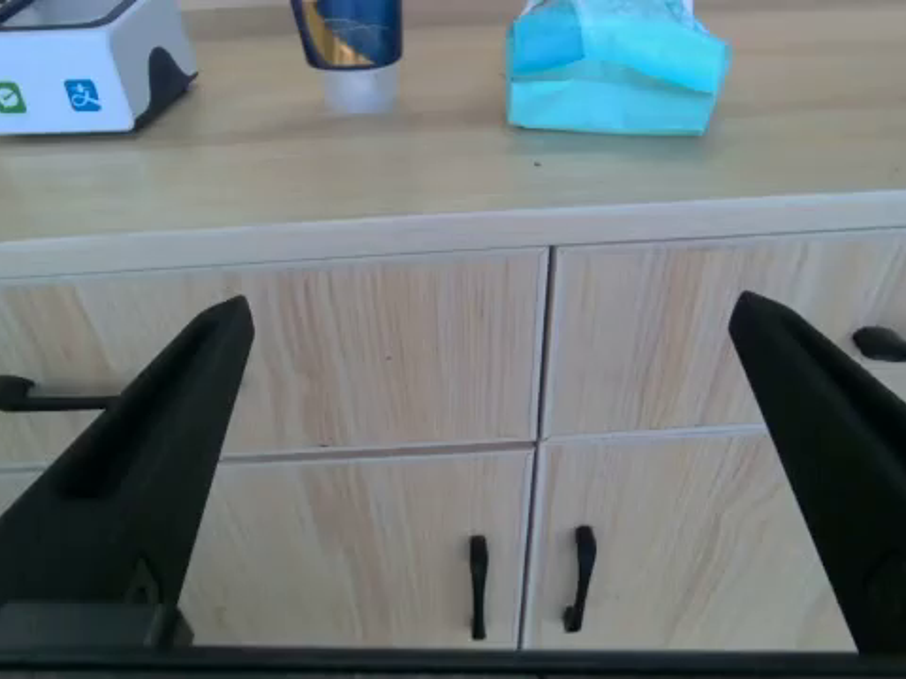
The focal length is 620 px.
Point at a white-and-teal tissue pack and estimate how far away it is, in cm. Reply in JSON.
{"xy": [618, 65], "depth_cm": 27.2}
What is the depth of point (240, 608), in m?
0.456
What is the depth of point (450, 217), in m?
0.247
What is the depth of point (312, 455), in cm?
33.6
